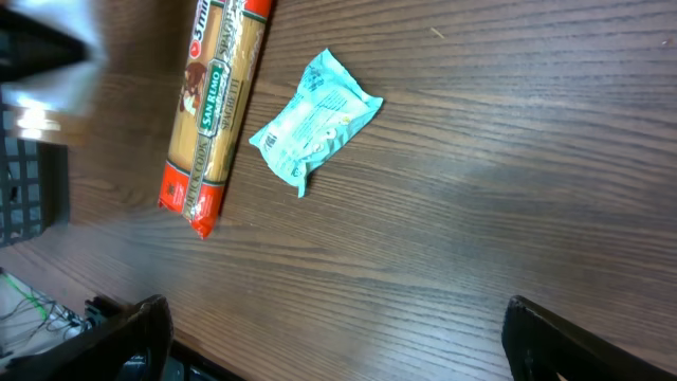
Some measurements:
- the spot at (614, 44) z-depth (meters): 0.231
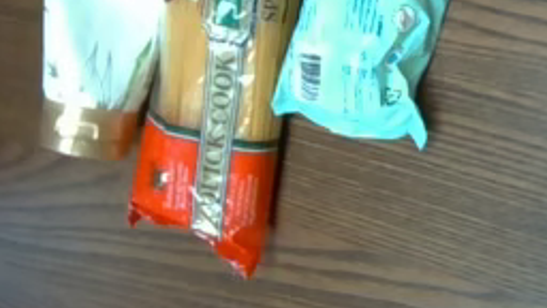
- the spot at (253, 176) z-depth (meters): 0.366
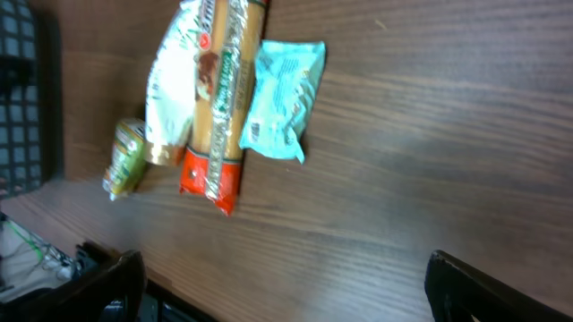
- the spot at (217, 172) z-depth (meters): 0.355
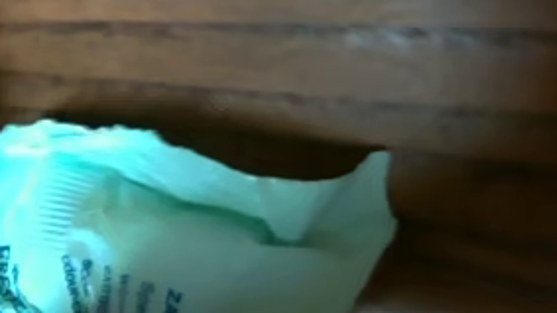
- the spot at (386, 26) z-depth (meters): 0.078
